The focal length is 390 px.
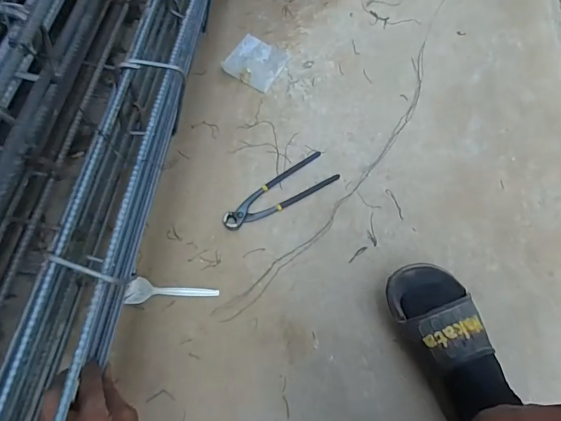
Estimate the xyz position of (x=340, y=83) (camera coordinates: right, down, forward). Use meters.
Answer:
(0.120, -0.255, 0.764)

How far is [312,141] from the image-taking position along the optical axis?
0.712 metres

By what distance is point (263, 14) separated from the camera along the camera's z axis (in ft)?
2.696

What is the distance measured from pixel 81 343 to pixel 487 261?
59.7 cm

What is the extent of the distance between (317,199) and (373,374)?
0.284 meters

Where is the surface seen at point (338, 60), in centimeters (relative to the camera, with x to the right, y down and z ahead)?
(11.9, -30.9, 78.2)

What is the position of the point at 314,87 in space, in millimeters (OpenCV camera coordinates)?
(67, -244, 756)

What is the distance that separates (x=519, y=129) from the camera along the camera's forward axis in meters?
0.745

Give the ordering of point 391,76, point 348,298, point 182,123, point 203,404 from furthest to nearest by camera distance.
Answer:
point 391,76 > point 182,123 > point 348,298 > point 203,404

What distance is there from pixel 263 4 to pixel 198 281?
24.17 inches

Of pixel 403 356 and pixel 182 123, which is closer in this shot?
pixel 403 356

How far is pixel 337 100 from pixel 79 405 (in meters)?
0.627

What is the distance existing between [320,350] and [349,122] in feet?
1.354

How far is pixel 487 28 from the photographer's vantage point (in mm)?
843

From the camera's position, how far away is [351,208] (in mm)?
665

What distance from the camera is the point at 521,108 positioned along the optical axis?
767mm

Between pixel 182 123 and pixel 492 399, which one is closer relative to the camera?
pixel 492 399

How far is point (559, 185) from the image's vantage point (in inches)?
27.72

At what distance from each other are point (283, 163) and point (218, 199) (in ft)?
0.436

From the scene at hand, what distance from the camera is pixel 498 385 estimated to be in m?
0.495

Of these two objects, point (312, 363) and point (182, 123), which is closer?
point (312, 363)

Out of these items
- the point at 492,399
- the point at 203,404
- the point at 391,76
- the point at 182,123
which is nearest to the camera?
the point at 492,399

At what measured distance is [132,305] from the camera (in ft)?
1.919
